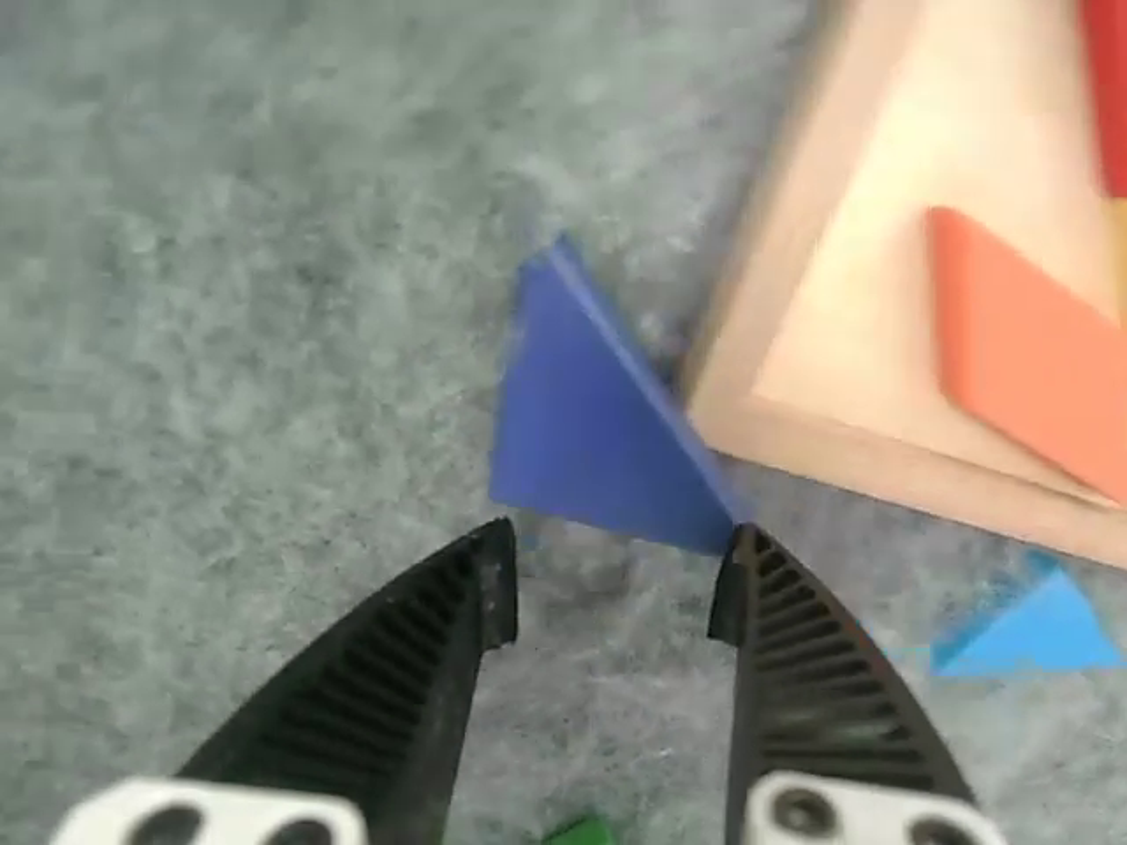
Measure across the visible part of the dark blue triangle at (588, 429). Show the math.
Physical size ≈ 3.7 cm
Edges: (489, 495), (661, 382)
Apparent size = √((661 - 489)² + (495 - 382)²) = 206 px
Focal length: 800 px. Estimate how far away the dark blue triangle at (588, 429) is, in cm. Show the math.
Depth = focal length · physical size / apparent size = 800 · 3.7 / 206 = 14.4 cm
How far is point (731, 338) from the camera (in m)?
0.13
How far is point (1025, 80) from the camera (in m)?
0.13
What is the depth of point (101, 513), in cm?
13.1
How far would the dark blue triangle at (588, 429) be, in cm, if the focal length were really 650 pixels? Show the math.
Depth = focal length · physical size / apparent size = 650 · 3.7 / 206 = 11.7 cm
